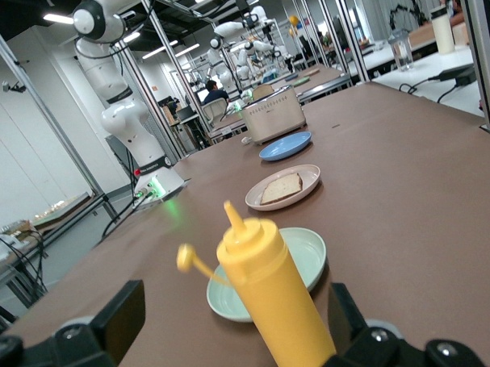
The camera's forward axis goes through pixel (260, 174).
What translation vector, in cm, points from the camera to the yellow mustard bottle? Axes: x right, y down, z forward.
-0.5, 6.8, 26.2
